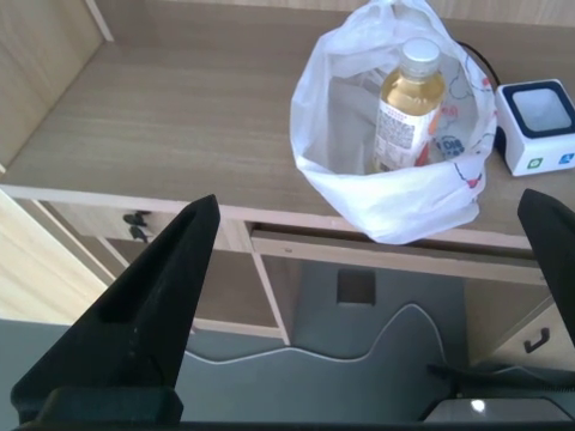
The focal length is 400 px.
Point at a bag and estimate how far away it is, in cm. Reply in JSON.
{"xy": [406, 204], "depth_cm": 41.1}
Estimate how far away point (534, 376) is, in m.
1.05
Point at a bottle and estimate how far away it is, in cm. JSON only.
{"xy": [415, 84], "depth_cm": 39.7}
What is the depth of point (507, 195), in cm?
50.8
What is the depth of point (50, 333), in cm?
112.8
